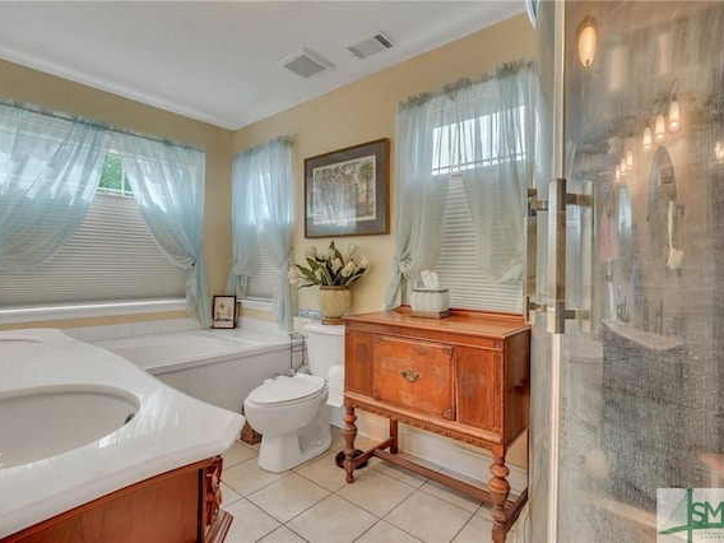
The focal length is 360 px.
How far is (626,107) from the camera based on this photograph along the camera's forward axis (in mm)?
739

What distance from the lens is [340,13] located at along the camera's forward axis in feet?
6.39

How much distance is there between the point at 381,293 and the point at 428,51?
60.4 inches

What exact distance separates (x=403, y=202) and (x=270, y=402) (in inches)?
53.9

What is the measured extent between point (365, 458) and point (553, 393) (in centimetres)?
147

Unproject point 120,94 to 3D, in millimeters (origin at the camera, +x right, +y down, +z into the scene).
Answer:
(-1867, -1374, 2915)

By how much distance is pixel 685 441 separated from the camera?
2.26 ft

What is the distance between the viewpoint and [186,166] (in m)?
3.24

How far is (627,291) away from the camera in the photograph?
0.73 m

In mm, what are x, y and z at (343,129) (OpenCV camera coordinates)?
(-127, -1037, 2648)

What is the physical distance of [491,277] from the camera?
1.86 metres

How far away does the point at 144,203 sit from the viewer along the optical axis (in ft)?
9.94

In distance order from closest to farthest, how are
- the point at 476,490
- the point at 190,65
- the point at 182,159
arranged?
the point at 476,490 → the point at 190,65 → the point at 182,159

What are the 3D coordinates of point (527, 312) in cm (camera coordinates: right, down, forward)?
(50, 12, 106)

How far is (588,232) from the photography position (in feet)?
2.56

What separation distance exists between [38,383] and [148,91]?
260 centimetres

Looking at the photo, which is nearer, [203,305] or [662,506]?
[662,506]

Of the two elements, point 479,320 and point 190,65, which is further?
point 190,65

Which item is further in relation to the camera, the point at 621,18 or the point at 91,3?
the point at 91,3

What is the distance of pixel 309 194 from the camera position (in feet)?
9.39

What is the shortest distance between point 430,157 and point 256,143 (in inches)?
75.6

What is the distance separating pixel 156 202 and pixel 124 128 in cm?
59

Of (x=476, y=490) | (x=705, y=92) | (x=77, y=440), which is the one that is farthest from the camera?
(x=476, y=490)
